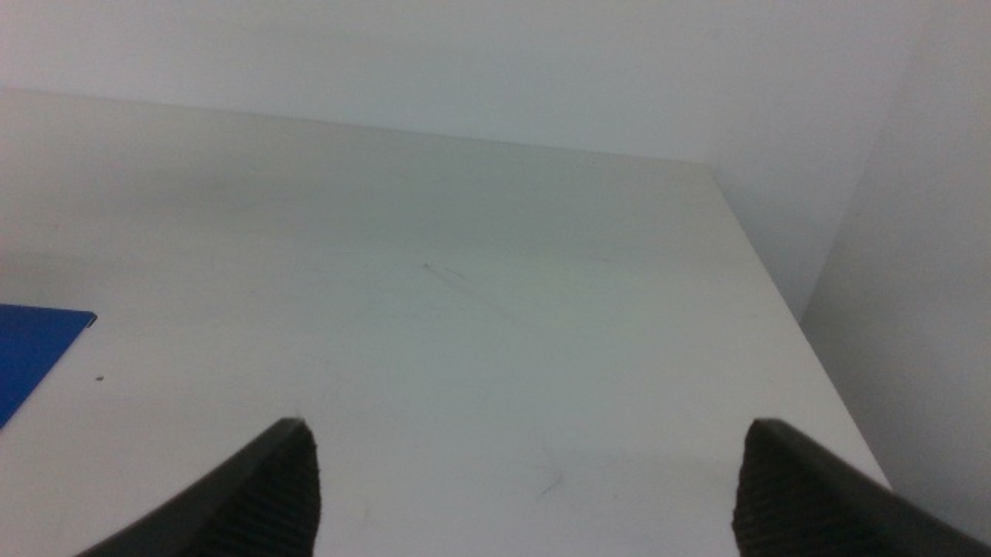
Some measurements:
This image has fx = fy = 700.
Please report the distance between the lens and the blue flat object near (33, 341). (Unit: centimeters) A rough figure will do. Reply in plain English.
The camera sees the blue flat object near (33, 341) at a depth of 36 cm.
